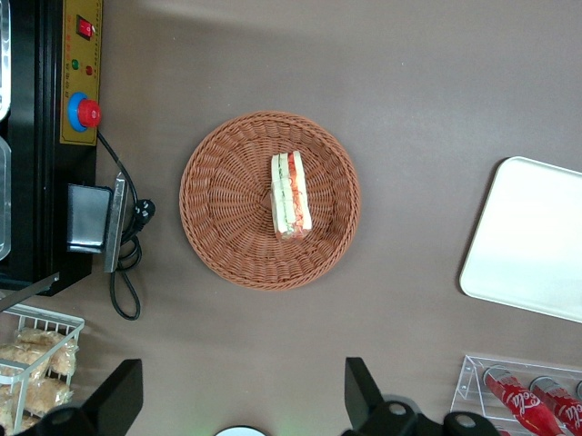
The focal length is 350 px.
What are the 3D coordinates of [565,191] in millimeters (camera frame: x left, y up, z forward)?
(-485, 56, 625)

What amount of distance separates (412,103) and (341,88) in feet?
0.406

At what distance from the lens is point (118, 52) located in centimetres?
57.6

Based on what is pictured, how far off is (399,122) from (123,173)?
1.587 feet

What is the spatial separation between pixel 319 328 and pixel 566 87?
0.601 meters

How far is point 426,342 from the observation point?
26.57 inches

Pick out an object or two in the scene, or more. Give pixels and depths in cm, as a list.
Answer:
- cream tray (536, 245): 64.2 cm
- round reddish-brown wicker basket (219, 227): 61.7 cm
- sandwich (291, 195): 52.8 cm

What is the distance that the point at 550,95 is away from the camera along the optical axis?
0.598 meters

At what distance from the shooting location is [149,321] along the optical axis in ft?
2.165

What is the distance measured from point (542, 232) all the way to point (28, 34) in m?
0.850

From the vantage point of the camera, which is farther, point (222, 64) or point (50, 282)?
point (222, 64)

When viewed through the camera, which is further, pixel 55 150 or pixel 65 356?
pixel 65 356

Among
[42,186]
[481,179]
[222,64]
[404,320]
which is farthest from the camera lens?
[404,320]

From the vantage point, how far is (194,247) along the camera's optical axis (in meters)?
0.584

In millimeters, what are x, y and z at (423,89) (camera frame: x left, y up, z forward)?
(-220, 225, 594)

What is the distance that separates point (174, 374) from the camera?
680 mm

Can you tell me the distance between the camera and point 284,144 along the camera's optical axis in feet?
1.951

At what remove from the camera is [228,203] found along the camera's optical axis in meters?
0.611
